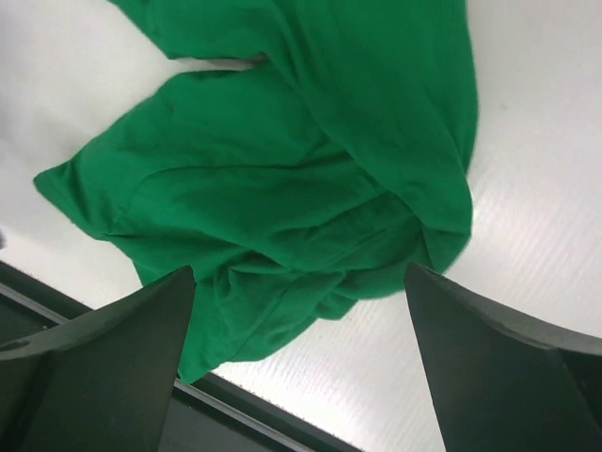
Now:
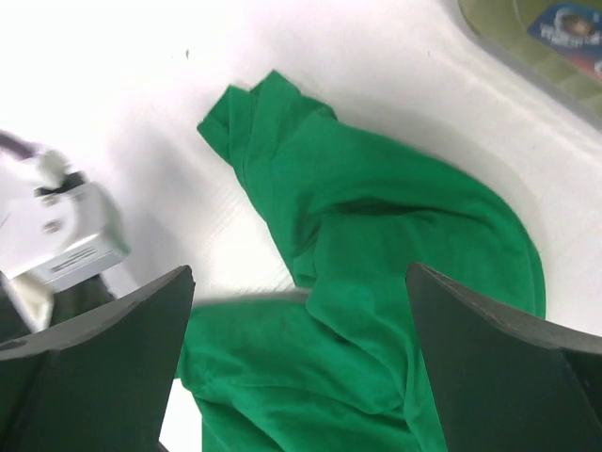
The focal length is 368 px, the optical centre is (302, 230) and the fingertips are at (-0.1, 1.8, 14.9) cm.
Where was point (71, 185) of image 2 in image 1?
out of view
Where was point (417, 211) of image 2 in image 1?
out of view
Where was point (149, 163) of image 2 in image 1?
out of view
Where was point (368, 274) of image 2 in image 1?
out of view
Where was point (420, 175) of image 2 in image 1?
out of view
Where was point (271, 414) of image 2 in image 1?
[178, 198]
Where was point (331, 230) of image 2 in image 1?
out of view
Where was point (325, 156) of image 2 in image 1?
out of view
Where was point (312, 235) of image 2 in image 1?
out of view
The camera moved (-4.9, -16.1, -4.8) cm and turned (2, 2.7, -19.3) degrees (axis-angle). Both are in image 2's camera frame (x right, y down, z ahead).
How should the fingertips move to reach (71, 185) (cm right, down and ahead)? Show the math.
In image 1: out of view, so can't triangulate
Depth by eye ≈ 17.9 cm
Right of the camera = (x - centre x) · depth / focal length = (71 - 302) · 17.9 / 368 = -11.2 cm
Down from the camera = (y - centre y) · depth / focal length = (185 - 230) · 17.9 / 368 = -2.2 cm
From the fingertips = (right, down, depth) - fingertips = (-11.2, -2.2, 17.9) - (-0.1, 1.8, 14.9) = (-11.1, -4.0, 3.0) cm
Would closing now pinch that exact spot? no
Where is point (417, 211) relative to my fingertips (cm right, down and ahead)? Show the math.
In image 1: out of view, so can't triangulate
Depth by eye ≈ 23.9 cm
Right of the camera = (x - centre x) · depth / focal length = (417 - 302) · 23.9 / 368 = 7.5 cm
Down from the camera = (y - centre y) · depth / focal length = (211 - 230) · 23.9 / 368 = -1.2 cm
From the fingertips = (right, down, depth) - fingertips = (7.5, -1.2, 23.9) - (-0.1, 1.8, 14.9) = (7.6, -3.0, 9.0) cm
Would closing now pinch that exact spot? no
